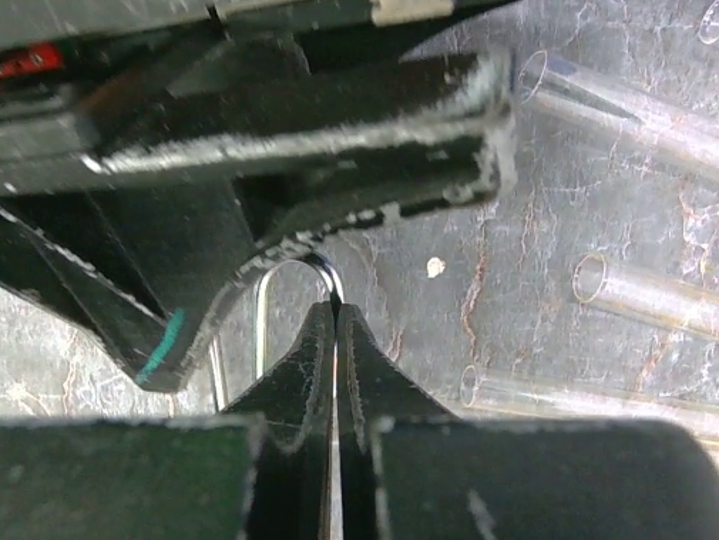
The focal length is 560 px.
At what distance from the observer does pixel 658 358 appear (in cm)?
21.8

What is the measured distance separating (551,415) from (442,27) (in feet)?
0.521

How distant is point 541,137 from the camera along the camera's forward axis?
188mm

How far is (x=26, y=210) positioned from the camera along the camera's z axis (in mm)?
91

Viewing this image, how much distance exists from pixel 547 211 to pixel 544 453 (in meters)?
0.175

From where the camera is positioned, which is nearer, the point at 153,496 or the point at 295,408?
the point at 153,496

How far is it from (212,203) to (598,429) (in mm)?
72

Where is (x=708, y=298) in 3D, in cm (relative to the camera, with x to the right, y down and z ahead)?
(13.2, 1.1, 21.3)

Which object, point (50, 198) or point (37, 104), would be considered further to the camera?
point (50, 198)

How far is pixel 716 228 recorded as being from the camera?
20.6 centimetres

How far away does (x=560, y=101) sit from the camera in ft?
0.609

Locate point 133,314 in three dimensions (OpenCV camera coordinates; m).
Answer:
(-0.049, 0.010, 0.120)

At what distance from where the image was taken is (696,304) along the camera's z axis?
0.213 meters

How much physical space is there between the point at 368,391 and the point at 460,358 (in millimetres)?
125

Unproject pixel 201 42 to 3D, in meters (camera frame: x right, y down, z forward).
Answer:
(-0.025, -0.037, 0.087)

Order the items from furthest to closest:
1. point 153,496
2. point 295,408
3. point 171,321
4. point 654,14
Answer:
1. point 654,14
2. point 171,321
3. point 295,408
4. point 153,496

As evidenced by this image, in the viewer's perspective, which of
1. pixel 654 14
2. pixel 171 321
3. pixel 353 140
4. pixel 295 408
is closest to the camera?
pixel 353 140

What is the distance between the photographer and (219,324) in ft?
0.382

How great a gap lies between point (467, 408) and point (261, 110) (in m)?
0.170

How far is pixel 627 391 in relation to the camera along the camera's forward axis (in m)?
0.221

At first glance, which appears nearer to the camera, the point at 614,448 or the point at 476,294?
the point at 614,448

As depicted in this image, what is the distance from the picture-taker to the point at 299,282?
19.3 centimetres

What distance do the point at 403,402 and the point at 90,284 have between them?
0.072 m
